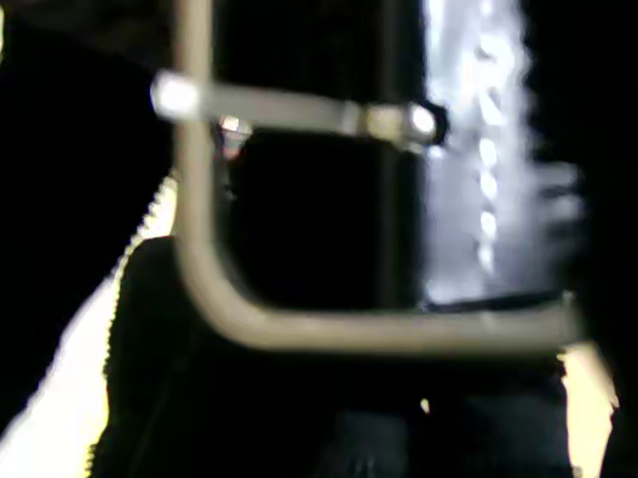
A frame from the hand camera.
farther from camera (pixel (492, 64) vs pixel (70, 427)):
Pixel (70, 427).
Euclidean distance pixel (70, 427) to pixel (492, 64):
41.0 centimetres.
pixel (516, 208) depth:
5.7 centimetres.
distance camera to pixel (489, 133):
5.6 centimetres.
